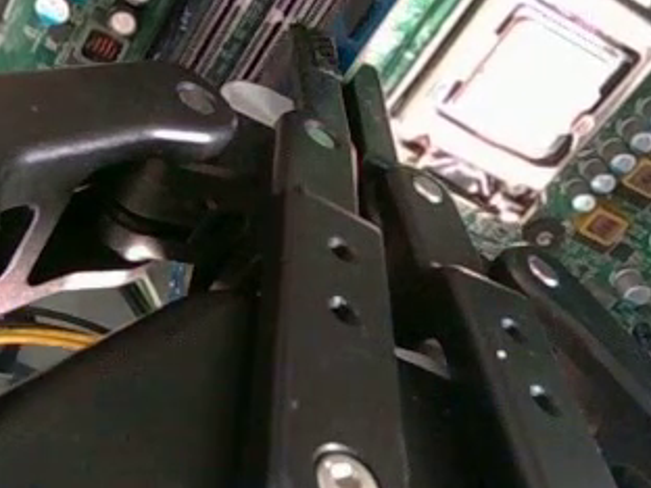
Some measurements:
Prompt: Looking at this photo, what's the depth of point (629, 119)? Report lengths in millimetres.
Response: Relative to the camera, point (629, 119) sits at a depth of 213 millimetres.

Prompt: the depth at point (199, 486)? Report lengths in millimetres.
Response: From the look of it, point (199, 486) is 71 millimetres from the camera.

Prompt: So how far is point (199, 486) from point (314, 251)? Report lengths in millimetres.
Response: From point (199, 486) to point (314, 251) it is 32 millimetres.

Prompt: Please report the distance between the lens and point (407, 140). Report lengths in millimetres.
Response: Seen from the camera, point (407, 140) lies at a depth of 212 millimetres.

